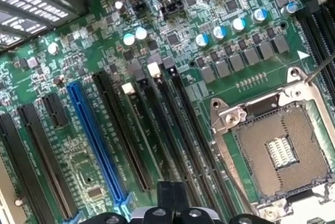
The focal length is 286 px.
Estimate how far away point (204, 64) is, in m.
0.199
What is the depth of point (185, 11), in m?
0.200
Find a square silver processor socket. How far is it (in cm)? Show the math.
Pixel: (282, 155)
Endpoints: (260, 95), (309, 217)
Apparent span = sqrt((309 - 260)^2 + (217 - 95)^2) = 131 px
Real span ≈ 8.7 cm
Distance from the camera = focal length * real span / apparent span = 286 * 8.7 / 131 = 19.0 cm
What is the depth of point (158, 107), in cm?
20.0
